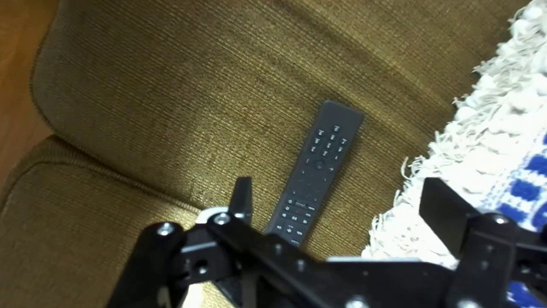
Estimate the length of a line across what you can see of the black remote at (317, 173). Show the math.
True span ≈ 4.7 cm
Opposite edges: (295, 163), (334, 181)
Span in pixels = √((334 - 295)² + (181 - 163)²) = 43 px
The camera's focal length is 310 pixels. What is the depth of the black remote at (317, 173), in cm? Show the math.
Depth = focal length · true span / span in pixels = 310 · 4.7 / 43 = 33.9 cm
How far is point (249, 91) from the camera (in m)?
0.324
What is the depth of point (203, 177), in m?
0.349
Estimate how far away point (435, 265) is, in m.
0.095
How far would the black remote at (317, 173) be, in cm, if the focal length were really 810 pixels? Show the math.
Depth = focal length · true span / span in pixels = 810 · 4.7 / 43 = 88.5 cm
